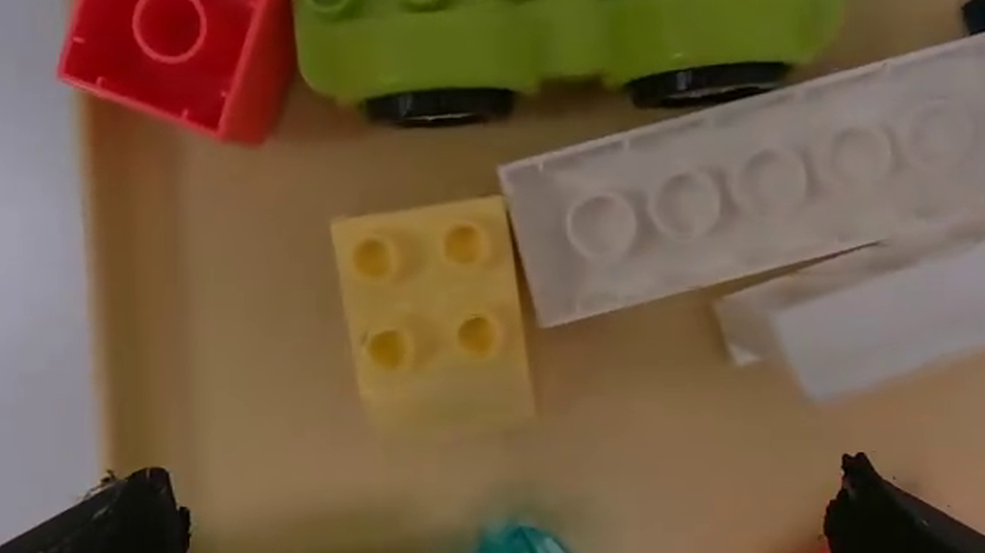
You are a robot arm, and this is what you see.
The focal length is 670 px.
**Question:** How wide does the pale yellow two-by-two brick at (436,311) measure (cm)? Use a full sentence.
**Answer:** The true width of the pale yellow two-by-two brick at (436,311) is 3.2 centimetres.

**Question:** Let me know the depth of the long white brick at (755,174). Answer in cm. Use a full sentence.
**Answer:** The long white brick at (755,174) lies at roughly 12.6 centimetres from the camera.

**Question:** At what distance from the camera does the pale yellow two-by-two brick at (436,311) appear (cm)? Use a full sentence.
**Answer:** Relative to the camera, the pale yellow two-by-two brick at (436,311) sits at a depth of 12.0 centimetres.

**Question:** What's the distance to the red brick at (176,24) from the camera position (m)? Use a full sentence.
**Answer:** The red brick at (176,24) appears at a camera distance of 0.124 metres.

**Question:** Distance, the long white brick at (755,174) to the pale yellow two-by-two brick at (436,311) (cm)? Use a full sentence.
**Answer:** The distance of the long white brick at (755,174) from the pale yellow two-by-two brick at (436,311) is about 6.5 centimetres.

